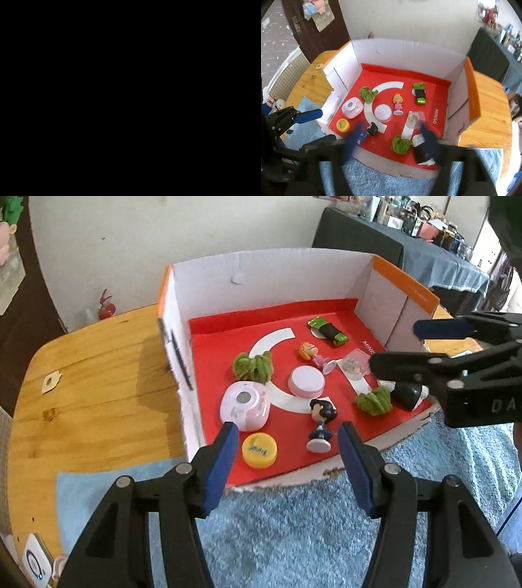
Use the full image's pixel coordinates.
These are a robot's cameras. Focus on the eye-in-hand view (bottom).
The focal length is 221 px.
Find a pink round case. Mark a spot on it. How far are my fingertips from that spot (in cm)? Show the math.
Where the fingertips would meet: at (285, 425), depth ≈ 13.1 cm
Pink round case: at (246, 408), depth ≈ 21.3 cm
Ahead = object depth - fingertip depth = 21.3 - 13.1 = 8.2 cm
Right of the fingertips ≈ -3.9 cm
Down from the fingertips ≈ 0.6 cm
Straight-line distance = √(ahead² + right² + down²) = √(8.2² + (-3.9)² + 0.6²) = 9.1 cm
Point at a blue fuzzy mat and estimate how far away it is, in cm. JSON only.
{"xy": [287, 534], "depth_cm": 16.2}
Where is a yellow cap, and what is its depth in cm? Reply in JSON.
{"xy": [259, 449], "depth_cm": 18.7}
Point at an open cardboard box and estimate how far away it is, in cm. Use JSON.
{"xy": [269, 283], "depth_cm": 28.9}
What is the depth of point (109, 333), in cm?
31.1
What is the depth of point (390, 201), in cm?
106.7
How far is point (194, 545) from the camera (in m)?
0.041
